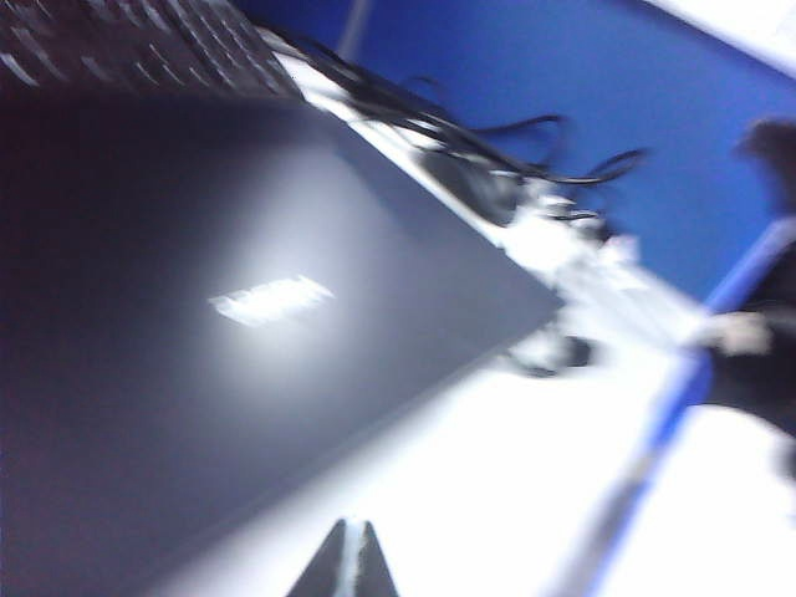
Q1. Does the end effector need a leftward or rightward shift to align with the keyboard at pixel <67, 46>?
A1. left

Q2. Measured only along the gripper's pointing direction, how far away from the fingertips is the keyboard at pixel <67, 46> (centimetres)?
A2. 29.4

Q3. vertical offset, wrist-cam image, gripper line to the keyboard at pixel <67, 46>
I need it in centimetres.
A3. 4.9 up

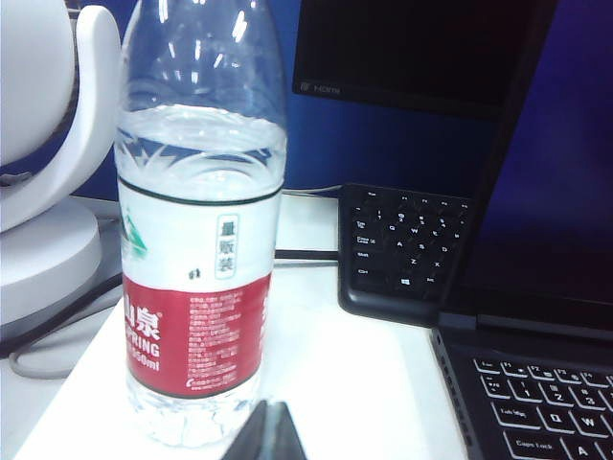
Q4. Does the end effector need a leftward or rightward shift to align with the keyboard at pixel <400, 237>?
A4. right

Q5. Measured only along the gripper's pointing direction, how far away from the fingertips is the keyboard at pixel <400, 237> (centimetres)?
A5. 25.2

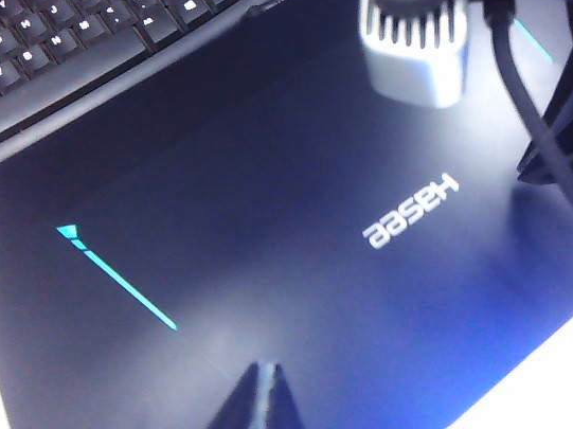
Q6. Does the end effector need a leftward or rightward shift to align with the logo at pixel <426, 198>?
A6. right

Q7. Measured only along the gripper's pointing direction, how far away from the fingertips is the keyboard at pixel <83, 7> (centimetres)?
A7. 25.6

